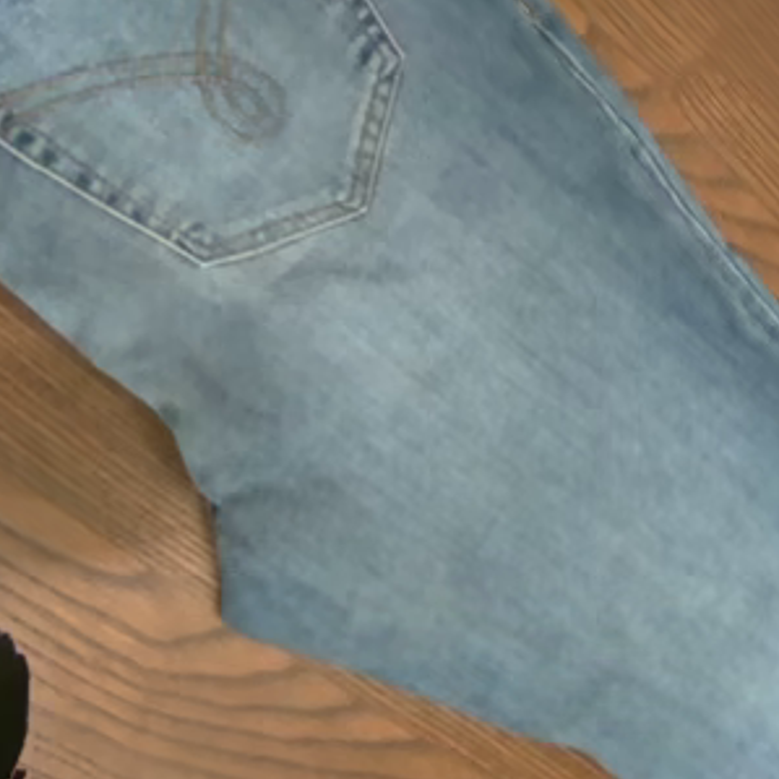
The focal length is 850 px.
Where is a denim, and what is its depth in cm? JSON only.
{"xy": [259, 126], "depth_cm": 31.4}
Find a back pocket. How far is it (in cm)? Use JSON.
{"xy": [155, 42], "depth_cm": 30.0}
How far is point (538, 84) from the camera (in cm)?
35.1
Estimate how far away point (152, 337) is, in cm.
30.6
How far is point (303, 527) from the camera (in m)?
0.33
